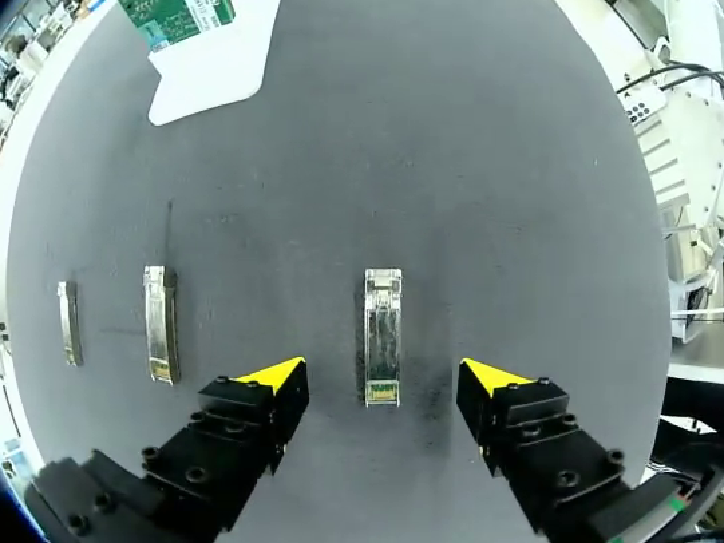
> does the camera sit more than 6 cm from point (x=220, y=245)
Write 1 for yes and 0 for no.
1
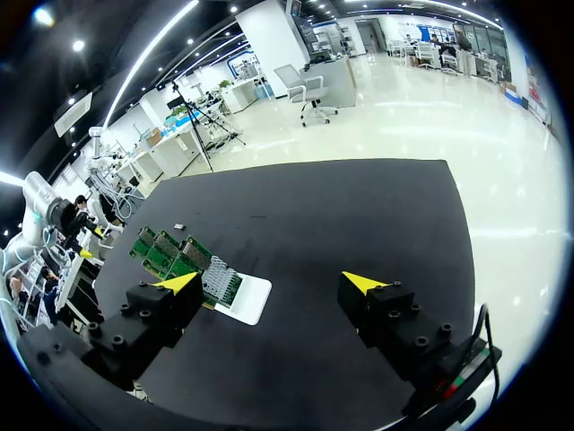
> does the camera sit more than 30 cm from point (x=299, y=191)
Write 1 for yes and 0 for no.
1
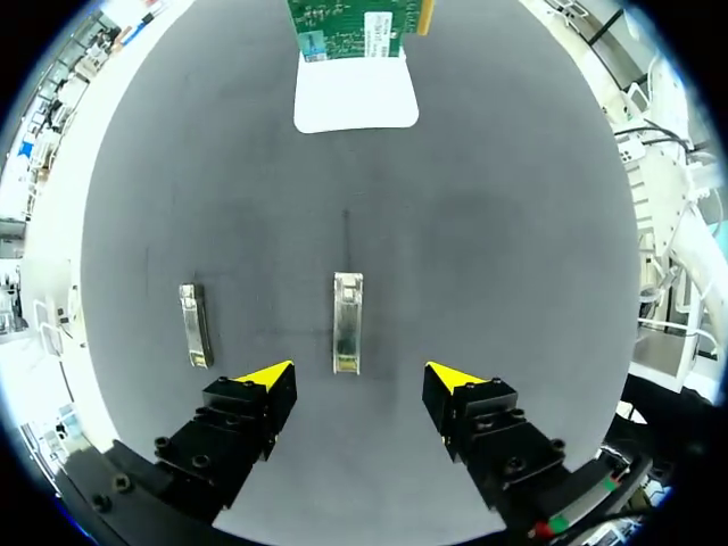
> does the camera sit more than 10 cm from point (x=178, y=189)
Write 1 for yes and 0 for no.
1
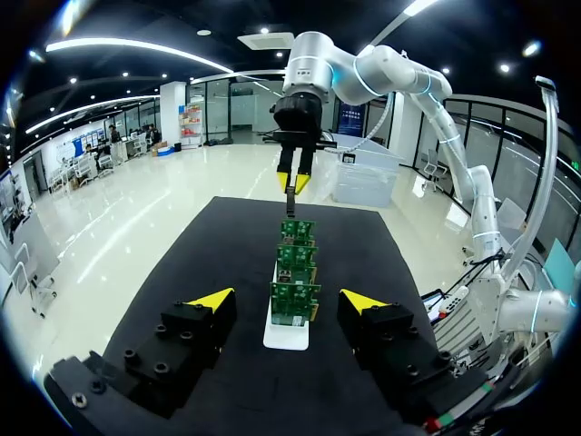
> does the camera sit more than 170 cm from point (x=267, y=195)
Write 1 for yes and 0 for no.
1
